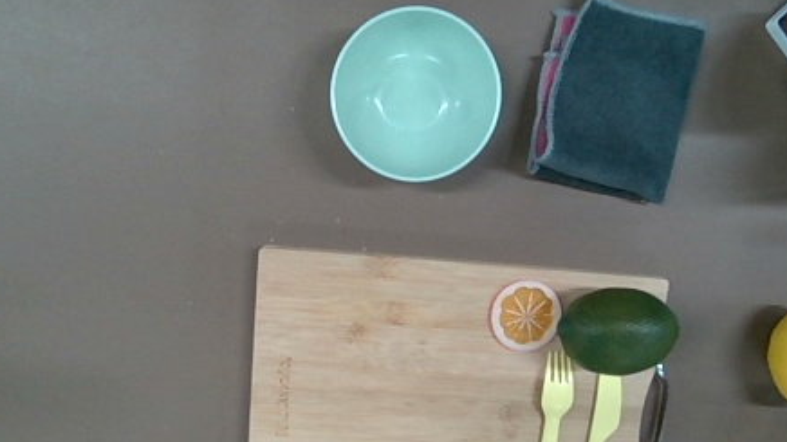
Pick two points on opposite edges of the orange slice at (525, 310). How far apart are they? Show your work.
True size: about 5.6 cm
Opposite edges: (525, 282), (525, 350)
Size in the image = 350 - 282 = 68 px
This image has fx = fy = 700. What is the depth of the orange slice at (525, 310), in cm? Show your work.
Distance from the camera = focal length * true size / size in the image = 700 * 5.6 / 68 = 57.6 cm
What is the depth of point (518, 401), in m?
0.576
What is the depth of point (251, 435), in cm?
57.4
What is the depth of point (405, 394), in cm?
57.1
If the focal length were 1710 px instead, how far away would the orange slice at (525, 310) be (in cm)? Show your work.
Distance from the camera = focal length * true size / size in the image = 1710 * 5.6 / 68 = 140.8 cm
